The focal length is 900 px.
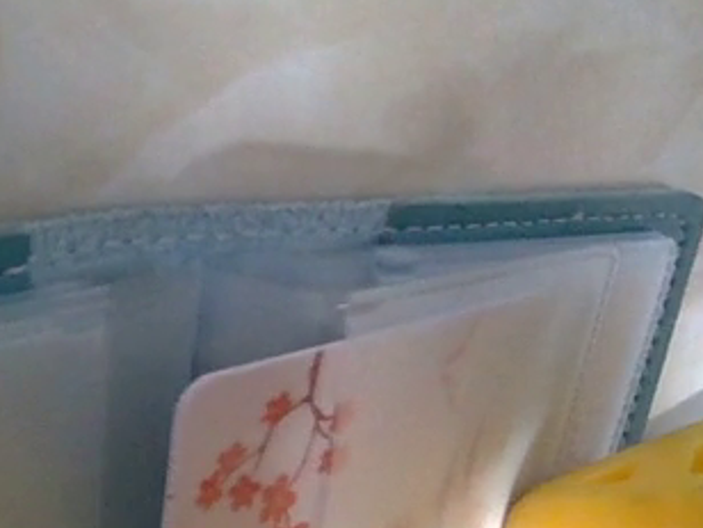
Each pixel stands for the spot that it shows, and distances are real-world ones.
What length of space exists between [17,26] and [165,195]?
0.81 inches

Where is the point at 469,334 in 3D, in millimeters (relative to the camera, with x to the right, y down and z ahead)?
(12, 8, 100)

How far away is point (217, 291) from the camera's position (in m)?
0.084

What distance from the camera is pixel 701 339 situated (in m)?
0.155

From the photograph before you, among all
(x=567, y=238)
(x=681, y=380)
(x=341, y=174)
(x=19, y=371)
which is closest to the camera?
(x=19, y=371)

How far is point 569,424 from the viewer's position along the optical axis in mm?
127

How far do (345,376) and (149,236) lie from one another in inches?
0.88

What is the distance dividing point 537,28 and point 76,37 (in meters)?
0.054

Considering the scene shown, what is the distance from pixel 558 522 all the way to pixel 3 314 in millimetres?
81

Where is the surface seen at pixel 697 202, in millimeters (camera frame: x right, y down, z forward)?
(48, -8, 139)

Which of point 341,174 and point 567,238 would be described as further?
point 567,238

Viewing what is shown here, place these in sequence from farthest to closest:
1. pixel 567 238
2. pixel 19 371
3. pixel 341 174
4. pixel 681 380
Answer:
1. pixel 681 380
2. pixel 567 238
3. pixel 341 174
4. pixel 19 371

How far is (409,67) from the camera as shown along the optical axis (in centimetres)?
9.7

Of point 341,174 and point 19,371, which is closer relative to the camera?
point 19,371

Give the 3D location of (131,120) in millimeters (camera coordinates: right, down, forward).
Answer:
(-19, -13, 79)

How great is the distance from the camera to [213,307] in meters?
0.084

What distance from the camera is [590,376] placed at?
0.126 m

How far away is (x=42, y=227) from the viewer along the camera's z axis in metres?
0.075

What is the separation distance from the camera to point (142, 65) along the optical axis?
0.256 feet

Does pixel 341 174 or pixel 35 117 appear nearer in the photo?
pixel 35 117

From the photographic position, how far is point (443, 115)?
10.3 centimetres

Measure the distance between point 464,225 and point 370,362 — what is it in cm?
2.7
